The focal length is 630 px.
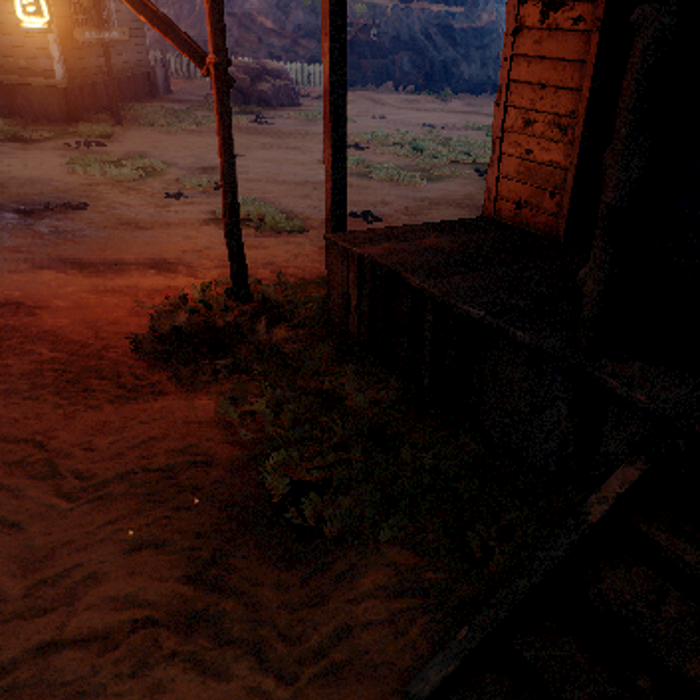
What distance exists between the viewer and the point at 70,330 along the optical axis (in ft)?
21.4

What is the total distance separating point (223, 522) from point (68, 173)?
10755 mm

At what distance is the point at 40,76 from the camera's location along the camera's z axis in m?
17.1

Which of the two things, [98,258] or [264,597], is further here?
[98,258]

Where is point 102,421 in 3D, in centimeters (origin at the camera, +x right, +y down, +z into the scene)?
(-180, 57, 500)

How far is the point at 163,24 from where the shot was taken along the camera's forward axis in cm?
626

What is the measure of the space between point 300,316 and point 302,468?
2136 mm

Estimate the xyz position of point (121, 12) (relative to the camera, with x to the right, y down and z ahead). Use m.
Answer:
(-6.48, -9.69, 21.69)

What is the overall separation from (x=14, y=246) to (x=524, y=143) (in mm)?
6353

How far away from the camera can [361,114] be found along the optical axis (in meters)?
24.2

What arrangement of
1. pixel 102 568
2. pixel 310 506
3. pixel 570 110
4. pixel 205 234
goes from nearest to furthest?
1. pixel 102 568
2. pixel 310 506
3. pixel 570 110
4. pixel 205 234

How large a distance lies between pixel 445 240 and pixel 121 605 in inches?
161

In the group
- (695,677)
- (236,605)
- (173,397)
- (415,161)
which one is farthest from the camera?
(415,161)

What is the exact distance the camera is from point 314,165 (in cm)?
1512

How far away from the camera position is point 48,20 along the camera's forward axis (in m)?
6.05

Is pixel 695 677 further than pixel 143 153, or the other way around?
pixel 143 153

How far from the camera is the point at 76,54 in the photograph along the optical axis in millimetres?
17959

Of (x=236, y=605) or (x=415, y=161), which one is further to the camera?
(x=415, y=161)

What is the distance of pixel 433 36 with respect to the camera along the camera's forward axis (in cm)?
3427

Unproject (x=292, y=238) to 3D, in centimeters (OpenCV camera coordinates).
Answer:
(-75, -151, 964)

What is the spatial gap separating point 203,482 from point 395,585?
1.56 metres

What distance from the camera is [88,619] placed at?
125 inches

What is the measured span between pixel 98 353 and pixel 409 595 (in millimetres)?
3928
